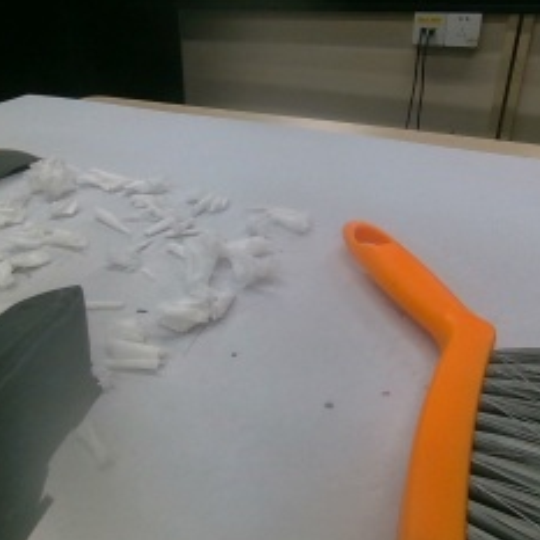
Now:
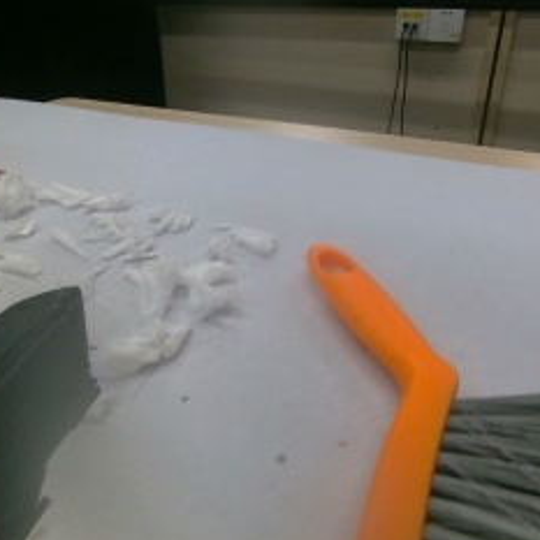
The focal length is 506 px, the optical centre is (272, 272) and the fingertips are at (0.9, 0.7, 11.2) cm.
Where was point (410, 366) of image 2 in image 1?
[448, 325]
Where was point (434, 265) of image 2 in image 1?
[464, 242]
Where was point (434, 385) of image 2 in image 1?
[474, 340]
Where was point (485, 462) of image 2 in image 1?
[528, 403]
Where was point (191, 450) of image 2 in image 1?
[243, 398]
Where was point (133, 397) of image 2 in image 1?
[185, 353]
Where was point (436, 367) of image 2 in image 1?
[475, 325]
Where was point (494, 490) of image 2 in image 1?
[538, 426]
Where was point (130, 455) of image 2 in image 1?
[187, 401]
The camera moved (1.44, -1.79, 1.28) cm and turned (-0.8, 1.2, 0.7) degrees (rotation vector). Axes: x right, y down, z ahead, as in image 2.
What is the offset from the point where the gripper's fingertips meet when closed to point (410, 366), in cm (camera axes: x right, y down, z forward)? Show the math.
In image 1: (448, 325)
Lens distortion: small
With the camera's turn undone = (448, 325) rotated by (0.8, -1.2, -0.7) degrees = (437, 315)
Parallax in y = 315 - 366 = -51 px
Pixels from centre = 315 - 272 = 43 px
Depth = (focal length * move down - pixels from centre * move ahead) / parallax = (506 * (-1.79) - 43 * 1.28) / (-51) = (-905.74 - 55.04) / (-51) = -960.78 / (-51) = 18.8 cm
Right of the camera = (x - centre x) * depth / focal length = (410 - 272) * 18.8 / 506 = 5.1 cm
Down from the camera = (y - centre y) * depth / focal length = (366 - 272) * 18.8 / 506 = 3.5 cm
From the fingertips = (right, down, depth) - fingertips = (5.1, 3.5, 18.8) - (0.9, 0.7, 11.2) = (4.2, 2.8, 7.6) cm
Between the fingers? no
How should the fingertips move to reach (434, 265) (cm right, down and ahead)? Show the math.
In image 1: (464, 242)
Lens distortion: small
With the camera's turn undone = (464, 242) rotated by (0.8, -1.2, -0.7) degrees = (452, 233)
Parallax in y = 233 - 265 = -32 px
Pixels from centre = 233 - 272 = -39 px
Depth = (focal length * move down - pixels from centre * move ahead) / parallax = (506 * (-1.79) - (-39) * 1.28) / (-32) = (-905.74 - (-49.92)) / (-32) = -855.82 / (-32) = 26.7 cm
Right of the camera = (x - centre x) * depth / focal length = (434 - 272) * 26.7 / 506 = 8.5 cm
Down from the camera = (y - centre y) * depth / focal length = (265 - 272) * 26.7 / 506 = -0.4 cm
From the fingertips = (right, down, depth) - fingertips = (8.5, -0.4, 26.7) - (0.9, 0.7, 11.2) = (7.6, -1.1, 15.5) cm
Between the fingers? no
